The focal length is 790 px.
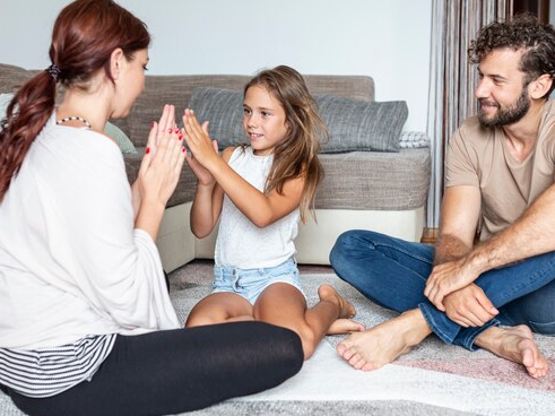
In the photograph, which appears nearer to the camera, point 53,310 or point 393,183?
point 53,310

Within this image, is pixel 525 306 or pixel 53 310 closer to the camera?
pixel 53 310

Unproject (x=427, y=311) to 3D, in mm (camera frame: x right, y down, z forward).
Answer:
(376, 259, 1972)

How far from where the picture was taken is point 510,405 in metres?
1.66

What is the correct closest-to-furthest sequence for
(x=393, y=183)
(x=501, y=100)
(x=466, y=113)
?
1. (x=501, y=100)
2. (x=393, y=183)
3. (x=466, y=113)

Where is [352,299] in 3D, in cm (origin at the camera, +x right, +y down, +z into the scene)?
(25, 30, 264)

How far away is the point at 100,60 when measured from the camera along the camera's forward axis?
141cm

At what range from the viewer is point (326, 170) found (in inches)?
125

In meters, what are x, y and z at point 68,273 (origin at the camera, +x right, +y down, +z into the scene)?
(-0.37, 0.11, 1.40)

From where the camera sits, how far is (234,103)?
369 cm

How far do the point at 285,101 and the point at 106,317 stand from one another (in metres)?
0.89

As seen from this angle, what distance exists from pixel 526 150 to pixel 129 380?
1268mm

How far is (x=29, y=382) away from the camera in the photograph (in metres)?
1.42

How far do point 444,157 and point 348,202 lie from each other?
1.27 metres

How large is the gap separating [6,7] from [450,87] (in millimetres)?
2289

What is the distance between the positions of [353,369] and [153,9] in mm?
3230

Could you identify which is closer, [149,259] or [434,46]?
[149,259]

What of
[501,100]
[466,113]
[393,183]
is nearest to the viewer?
[501,100]

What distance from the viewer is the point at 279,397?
1.69 meters

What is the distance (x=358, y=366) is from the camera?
1.88 metres

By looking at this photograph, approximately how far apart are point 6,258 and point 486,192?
132 cm

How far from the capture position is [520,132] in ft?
6.96

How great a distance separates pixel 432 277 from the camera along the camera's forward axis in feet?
6.41
